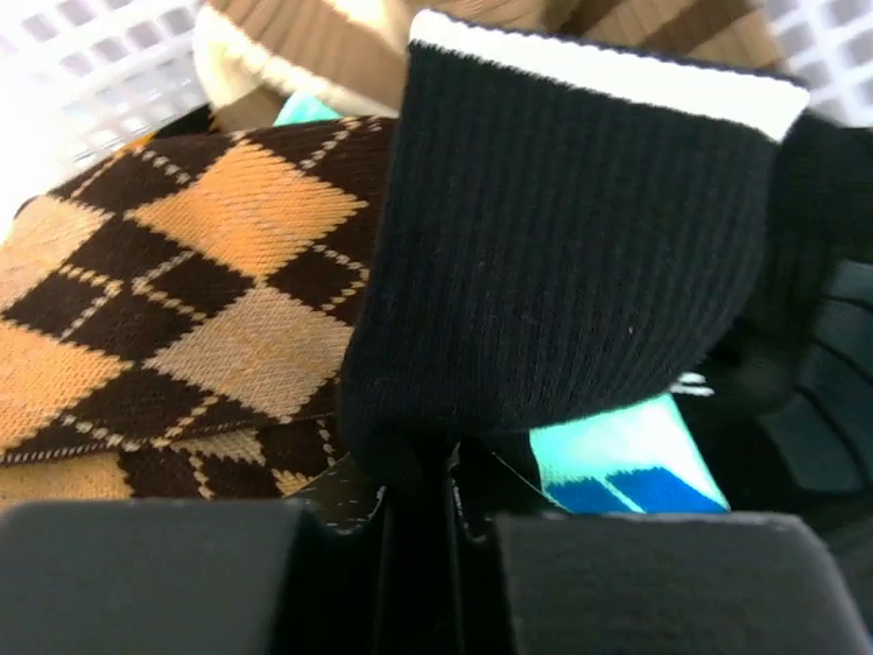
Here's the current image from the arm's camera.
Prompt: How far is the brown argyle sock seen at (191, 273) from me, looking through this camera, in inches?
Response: 5.0

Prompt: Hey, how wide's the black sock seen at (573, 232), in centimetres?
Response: 6.1

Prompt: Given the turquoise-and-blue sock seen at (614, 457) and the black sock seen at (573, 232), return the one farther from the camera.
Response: turquoise-and-blue sock

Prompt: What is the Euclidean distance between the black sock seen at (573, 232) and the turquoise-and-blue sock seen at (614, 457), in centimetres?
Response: 5.2

